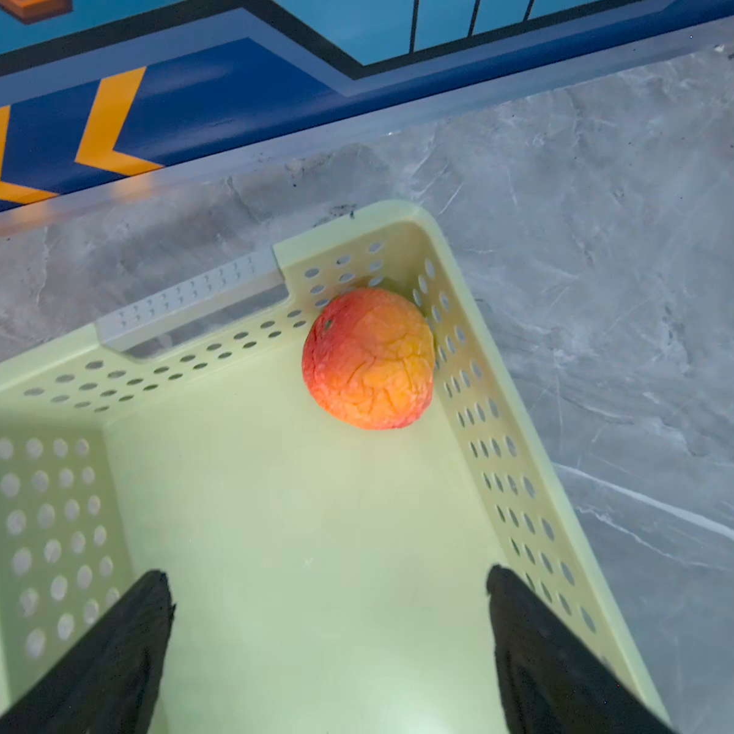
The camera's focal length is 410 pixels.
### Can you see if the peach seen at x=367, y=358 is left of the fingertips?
No.

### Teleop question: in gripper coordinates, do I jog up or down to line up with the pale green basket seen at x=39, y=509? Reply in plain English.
For pointing at the pale green basket seen at x=39, y=509, the required vertical shift in gripper coordinates is down.

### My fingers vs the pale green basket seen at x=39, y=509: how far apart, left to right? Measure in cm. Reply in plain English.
The horizontal offset in the image from the tool tip to the pale green basket seen at x=39, y=509 is 13.2cm to the left.

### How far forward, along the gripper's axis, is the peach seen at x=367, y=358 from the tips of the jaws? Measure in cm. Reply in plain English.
Along where the gripper points, the separation between its tips and the peach seen at x=367, y=358 is 9.8cm.

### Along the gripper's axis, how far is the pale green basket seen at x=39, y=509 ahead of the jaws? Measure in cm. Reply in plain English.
The approach-axis offset between the TCP and the pale green basket seen at x=39, y=509 is 7.5cm.

